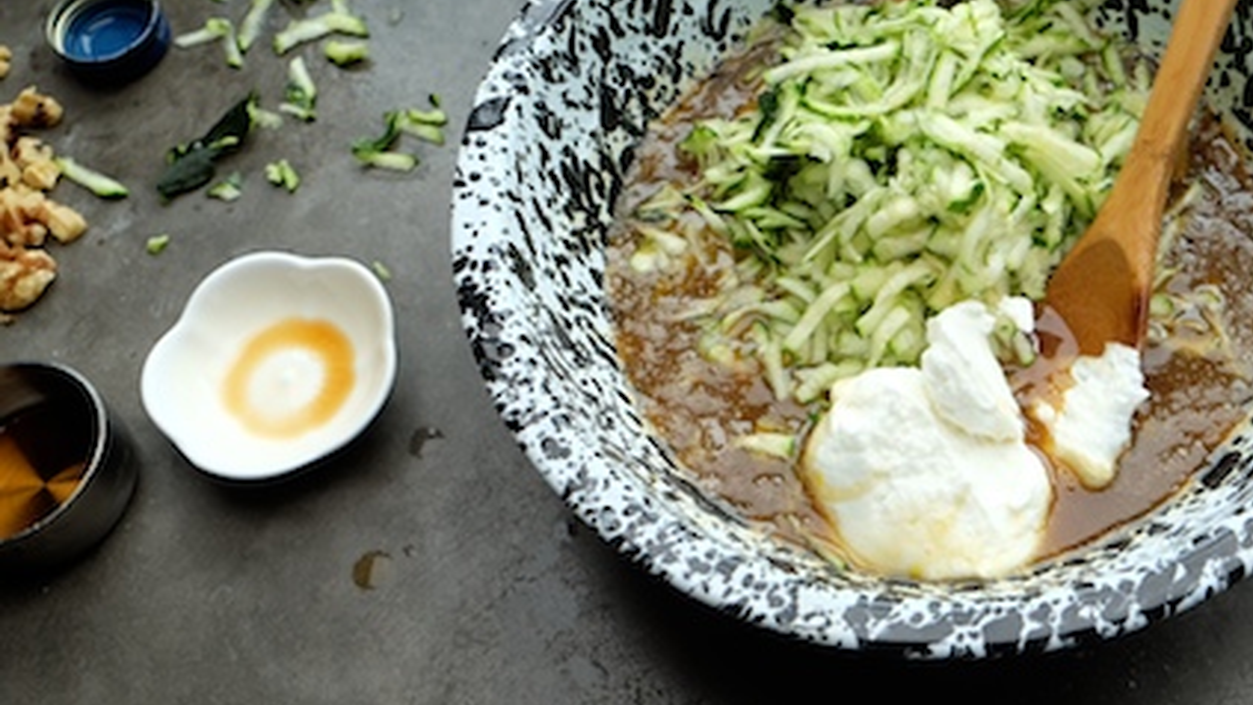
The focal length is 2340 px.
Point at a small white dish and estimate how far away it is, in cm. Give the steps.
Position in the image: (274, 365)
Edges: (161, 430), (386, 294)
Span in the image = √((386 - 161)² + (430 - 294)²) = 263 px
Actual span ≈ 7.8 cm
Depth = focal length × actual span / span in the image = 2340 × 7.8 / 263 = 69.4 cm
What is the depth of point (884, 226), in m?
0.637
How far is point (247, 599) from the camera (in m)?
0.669
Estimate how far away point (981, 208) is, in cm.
63.4
